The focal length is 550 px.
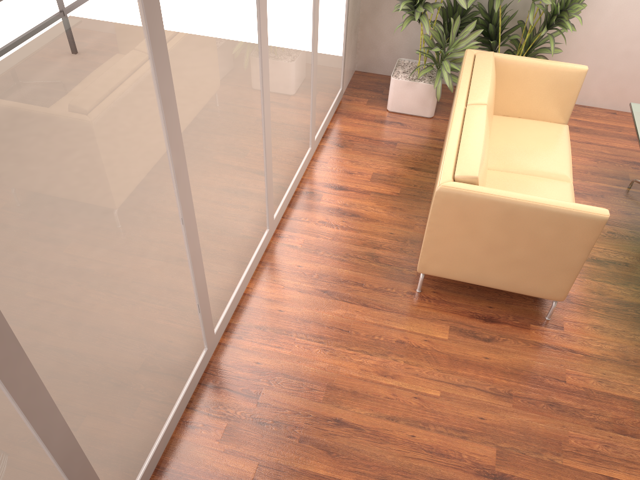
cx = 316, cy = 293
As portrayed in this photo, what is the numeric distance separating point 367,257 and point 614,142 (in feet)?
8.75

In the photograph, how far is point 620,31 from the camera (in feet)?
15.2

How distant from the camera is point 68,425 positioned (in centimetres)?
179

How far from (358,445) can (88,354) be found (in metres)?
1.42

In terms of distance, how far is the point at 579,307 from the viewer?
339 centimetres

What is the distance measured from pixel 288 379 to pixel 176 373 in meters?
0.63

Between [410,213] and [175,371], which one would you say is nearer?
[175,371]

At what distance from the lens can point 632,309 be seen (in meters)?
3.39

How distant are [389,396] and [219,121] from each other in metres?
1.61

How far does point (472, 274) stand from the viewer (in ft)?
10.5

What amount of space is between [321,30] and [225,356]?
238cm

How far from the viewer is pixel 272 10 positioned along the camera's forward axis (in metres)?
2.80

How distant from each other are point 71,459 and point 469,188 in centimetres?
219

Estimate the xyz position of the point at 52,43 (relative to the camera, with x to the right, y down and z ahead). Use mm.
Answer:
(-645, -612, 1350)

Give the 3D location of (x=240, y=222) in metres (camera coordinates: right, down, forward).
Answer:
(-0.42, -0.39, 3.03)

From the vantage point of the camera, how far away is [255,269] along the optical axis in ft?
11.6

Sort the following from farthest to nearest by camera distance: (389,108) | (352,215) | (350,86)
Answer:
(350,86), (389,108), (352,215)

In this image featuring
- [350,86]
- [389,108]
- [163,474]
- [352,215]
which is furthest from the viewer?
[350,86]

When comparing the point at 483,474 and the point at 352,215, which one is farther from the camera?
the point at 352,215

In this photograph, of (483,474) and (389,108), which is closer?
(483,474)

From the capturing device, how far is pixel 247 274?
3358 mm

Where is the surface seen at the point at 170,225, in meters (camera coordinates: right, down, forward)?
(-0.58, -0.27, 2.20)

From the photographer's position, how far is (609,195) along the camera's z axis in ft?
13.8
